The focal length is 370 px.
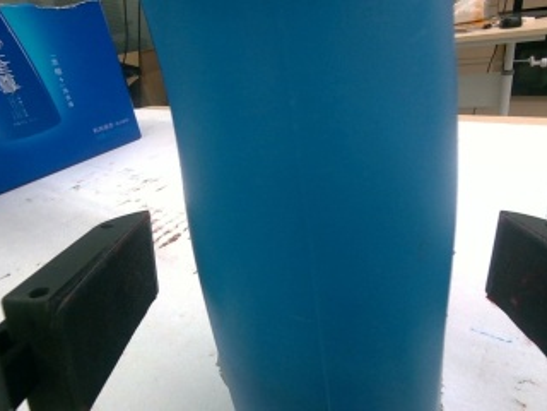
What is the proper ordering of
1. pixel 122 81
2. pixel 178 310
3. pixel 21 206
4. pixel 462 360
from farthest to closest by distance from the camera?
pixel 122 81 → pixel 21 206 → pixel 178 310 → pixel 462 360

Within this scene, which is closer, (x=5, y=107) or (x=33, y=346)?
(x=33, y=346)

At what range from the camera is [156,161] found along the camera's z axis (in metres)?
0.453

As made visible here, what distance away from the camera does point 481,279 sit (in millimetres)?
203

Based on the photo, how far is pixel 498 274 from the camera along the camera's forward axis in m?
0.088

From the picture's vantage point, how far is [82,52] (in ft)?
1.580

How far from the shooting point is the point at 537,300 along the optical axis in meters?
0.076

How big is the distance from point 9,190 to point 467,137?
52.3cm

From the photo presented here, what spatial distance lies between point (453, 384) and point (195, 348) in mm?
119

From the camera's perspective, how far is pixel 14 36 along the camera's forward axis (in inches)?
16.57

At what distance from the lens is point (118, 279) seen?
0.078m

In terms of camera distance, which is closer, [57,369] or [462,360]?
[57,369]

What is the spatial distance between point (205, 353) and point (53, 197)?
305 millimetres

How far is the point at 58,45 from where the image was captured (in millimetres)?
458

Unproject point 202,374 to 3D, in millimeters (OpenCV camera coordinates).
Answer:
(-33, 78, 174)

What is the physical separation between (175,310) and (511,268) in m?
0.177

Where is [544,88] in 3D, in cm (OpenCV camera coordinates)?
(141.9, -61.4, 188.0)
